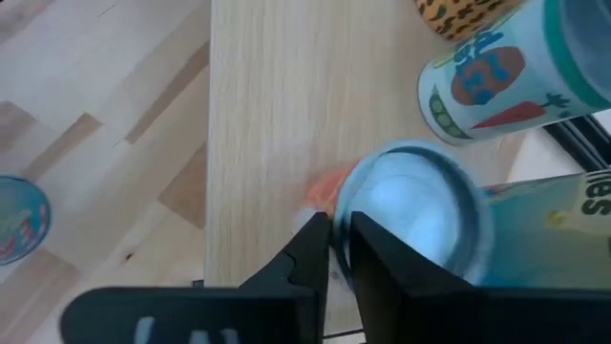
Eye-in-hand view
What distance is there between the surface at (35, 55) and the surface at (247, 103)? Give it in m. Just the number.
0.221

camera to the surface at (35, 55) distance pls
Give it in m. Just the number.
0.247

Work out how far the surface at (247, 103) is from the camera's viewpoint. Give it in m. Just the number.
0.155

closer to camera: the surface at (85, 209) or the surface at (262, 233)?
surface at (262, 233)

